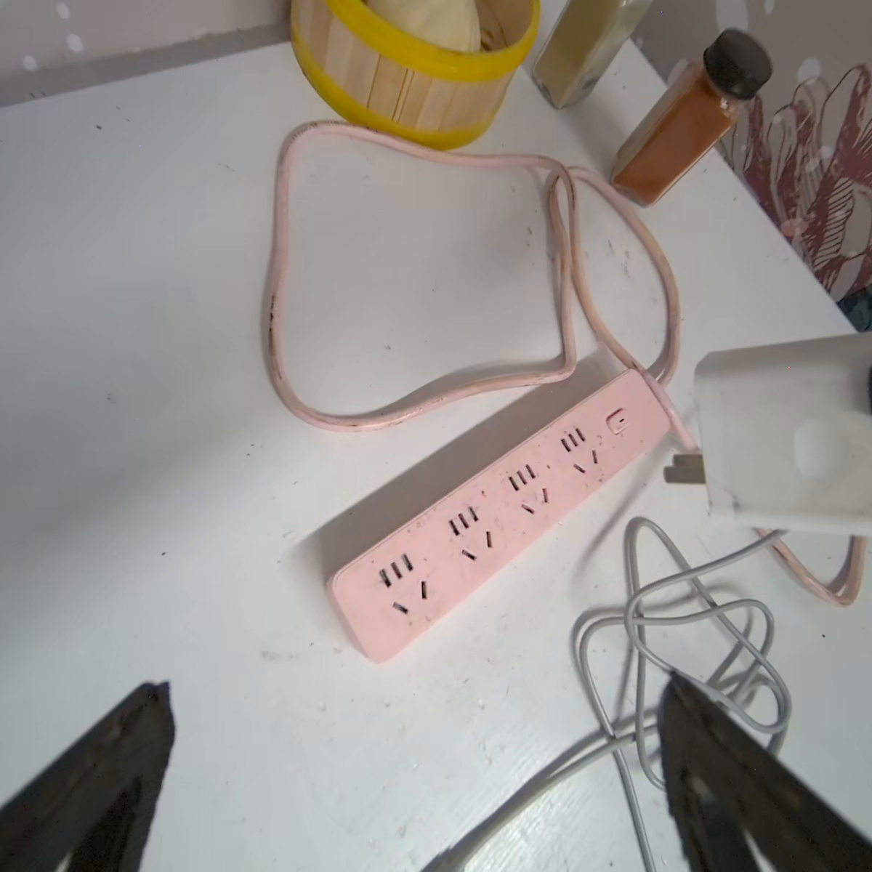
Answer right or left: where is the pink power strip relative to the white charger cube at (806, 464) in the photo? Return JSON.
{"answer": "left"}
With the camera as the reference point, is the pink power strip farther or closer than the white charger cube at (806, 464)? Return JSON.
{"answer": "farther"}
